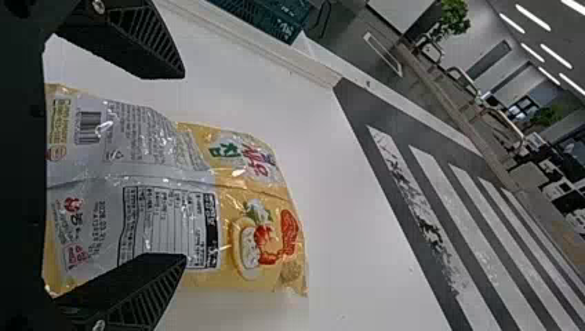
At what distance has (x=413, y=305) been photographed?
0.41 metres

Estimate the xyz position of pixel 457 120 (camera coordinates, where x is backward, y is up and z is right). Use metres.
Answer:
(-6.405, 0.937, 3.439)

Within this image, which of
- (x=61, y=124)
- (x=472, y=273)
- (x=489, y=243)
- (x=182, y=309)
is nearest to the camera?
(x=61, y=124)

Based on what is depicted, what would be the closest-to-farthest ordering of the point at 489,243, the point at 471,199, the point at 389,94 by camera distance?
the point at 489,243 → the point at 471,199 → the point at 389,94

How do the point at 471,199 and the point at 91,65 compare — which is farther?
the point at 471,199

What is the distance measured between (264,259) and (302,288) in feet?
0.22

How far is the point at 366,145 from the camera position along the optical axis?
264.8 cm

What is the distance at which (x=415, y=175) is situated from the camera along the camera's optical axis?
2946 millimetres

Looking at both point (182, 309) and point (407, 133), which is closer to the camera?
point (182, 309)

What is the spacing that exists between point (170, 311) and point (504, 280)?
3.28 metres

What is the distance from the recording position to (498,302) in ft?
7.65

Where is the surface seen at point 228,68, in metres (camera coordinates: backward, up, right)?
(-0.514, 0.165, -0.118)

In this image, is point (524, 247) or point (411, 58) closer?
point (524, 247)

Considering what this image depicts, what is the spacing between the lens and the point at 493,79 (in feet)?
35.93

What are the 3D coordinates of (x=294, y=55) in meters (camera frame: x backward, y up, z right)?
(-0.658, 0.239, -0.006)

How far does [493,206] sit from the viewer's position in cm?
405.0

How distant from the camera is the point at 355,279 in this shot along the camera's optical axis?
375 mm

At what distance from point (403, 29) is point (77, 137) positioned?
10.69 metres

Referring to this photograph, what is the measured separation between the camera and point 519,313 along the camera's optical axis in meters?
2.45

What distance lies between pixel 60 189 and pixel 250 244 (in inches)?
5.21

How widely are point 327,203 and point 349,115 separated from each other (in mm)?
2531

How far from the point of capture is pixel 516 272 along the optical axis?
3000 millimetres

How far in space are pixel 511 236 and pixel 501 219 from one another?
0.27 m
